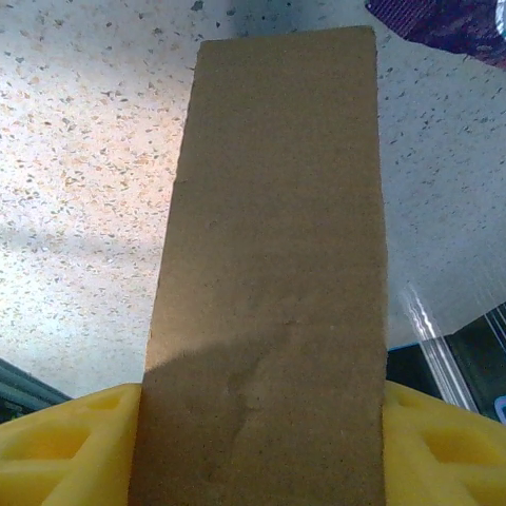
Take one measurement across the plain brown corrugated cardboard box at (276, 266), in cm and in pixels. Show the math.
Actual size ~ 4.7 cm
Edge pixels: (162, 265), (385, 268)
Size in pixels = sqrt((385 - 162)**2 + (268 - 265)**2) = 223 px
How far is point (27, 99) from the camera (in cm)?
15.1
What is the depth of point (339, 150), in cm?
9.3
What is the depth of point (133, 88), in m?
0.16
